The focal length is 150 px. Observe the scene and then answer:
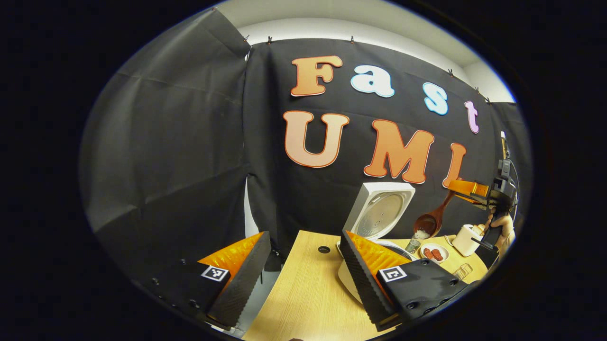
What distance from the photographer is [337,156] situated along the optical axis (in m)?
0.723

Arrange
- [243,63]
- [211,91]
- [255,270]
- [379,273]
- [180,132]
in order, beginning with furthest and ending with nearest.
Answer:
[243,63] → [211,91] → [180,132] → [255,270] → [379,273]

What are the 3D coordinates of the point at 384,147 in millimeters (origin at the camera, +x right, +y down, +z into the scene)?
(391, -136, 644)

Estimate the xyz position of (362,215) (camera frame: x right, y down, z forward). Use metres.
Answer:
(0.160, 0.133, 0.372)

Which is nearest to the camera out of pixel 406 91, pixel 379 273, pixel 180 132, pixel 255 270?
pixel 379 273

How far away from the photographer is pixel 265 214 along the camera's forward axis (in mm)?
951

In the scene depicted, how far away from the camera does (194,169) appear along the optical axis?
1.473 ft

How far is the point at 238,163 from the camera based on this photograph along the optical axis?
0.748 m

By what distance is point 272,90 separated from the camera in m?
0.753

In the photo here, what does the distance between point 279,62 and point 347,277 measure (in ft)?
3.990

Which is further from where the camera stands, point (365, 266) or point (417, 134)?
point (417, 134)

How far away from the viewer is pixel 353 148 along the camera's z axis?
2.268 ft

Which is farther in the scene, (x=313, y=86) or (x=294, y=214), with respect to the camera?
(x=294, y=214)

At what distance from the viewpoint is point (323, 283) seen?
1.320ft

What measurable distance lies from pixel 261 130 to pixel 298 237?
695 mm

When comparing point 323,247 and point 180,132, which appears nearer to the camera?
point 180,132

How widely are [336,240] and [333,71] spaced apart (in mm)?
1029

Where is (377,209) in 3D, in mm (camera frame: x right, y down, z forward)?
(221, 123, 397)

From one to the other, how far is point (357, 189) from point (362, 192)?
1.258 ft

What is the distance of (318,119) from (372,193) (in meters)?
0.519

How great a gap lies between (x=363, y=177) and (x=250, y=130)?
674 millimetres

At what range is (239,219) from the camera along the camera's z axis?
83.0 centimetres

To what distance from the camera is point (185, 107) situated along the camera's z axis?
1.204 feet
